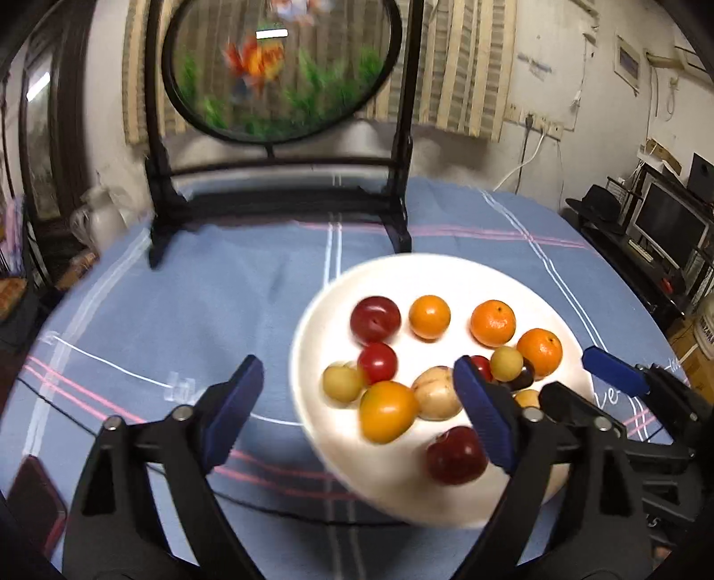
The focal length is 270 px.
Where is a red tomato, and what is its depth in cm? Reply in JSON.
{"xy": [378, 359], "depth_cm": 18.4}
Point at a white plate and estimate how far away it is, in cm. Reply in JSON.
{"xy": [388, 476], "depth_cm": 13.9}
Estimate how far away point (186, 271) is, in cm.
28.9
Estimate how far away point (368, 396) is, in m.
0.157
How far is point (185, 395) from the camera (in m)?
0.168
